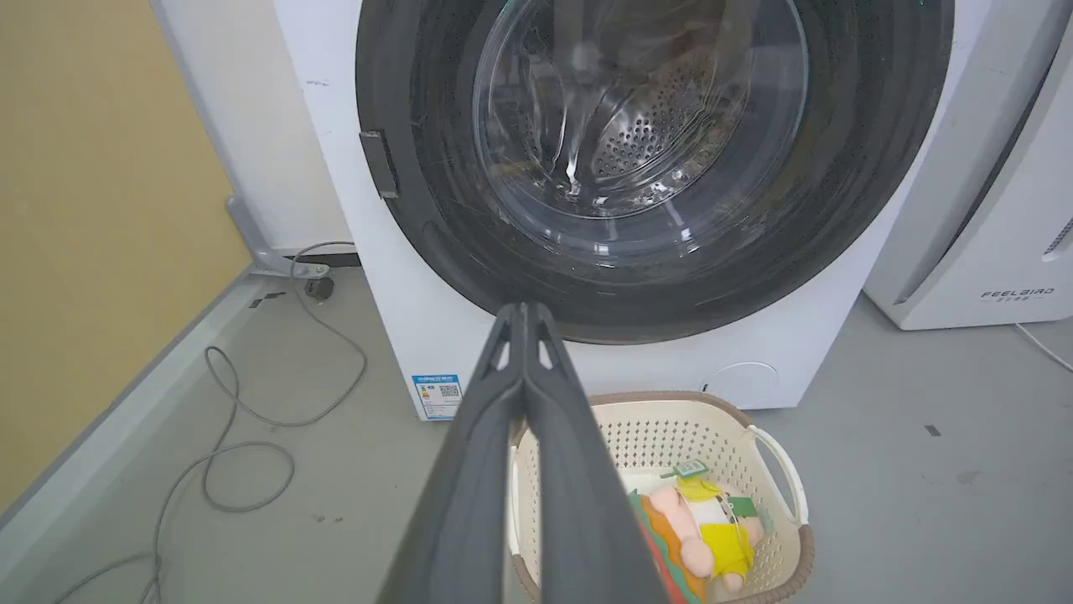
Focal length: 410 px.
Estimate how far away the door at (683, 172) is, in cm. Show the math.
Real span ≈ 48.1 cm
Edge pixels: (372, 172), (905, 172)
Span in pixels = 905 − 372 = 533 px
Depth = focal length × real span / span in pixels = 410 × 48.1 / 533 = 37.0 cm
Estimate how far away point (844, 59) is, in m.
0.317
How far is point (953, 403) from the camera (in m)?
0.650
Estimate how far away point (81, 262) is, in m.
0.653
